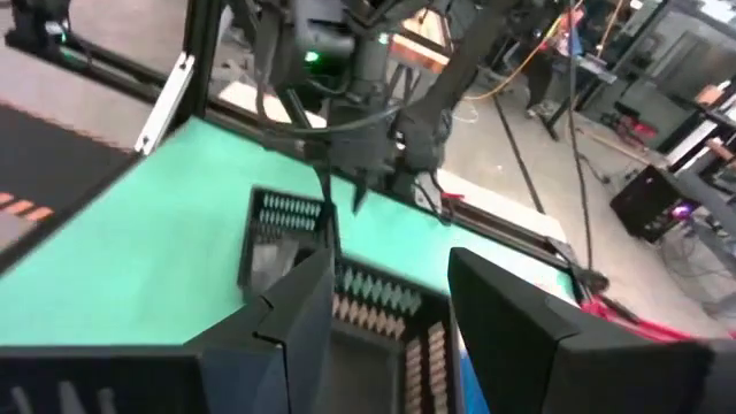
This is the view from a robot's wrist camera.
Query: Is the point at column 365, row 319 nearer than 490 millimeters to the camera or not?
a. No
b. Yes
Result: b
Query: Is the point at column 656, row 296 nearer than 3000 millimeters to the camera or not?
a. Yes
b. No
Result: a
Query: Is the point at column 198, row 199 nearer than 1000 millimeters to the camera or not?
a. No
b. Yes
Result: b
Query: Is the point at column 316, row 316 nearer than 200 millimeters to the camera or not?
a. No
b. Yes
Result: b
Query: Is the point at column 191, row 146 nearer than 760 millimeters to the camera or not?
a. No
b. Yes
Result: b
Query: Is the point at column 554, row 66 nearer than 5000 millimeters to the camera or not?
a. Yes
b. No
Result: a
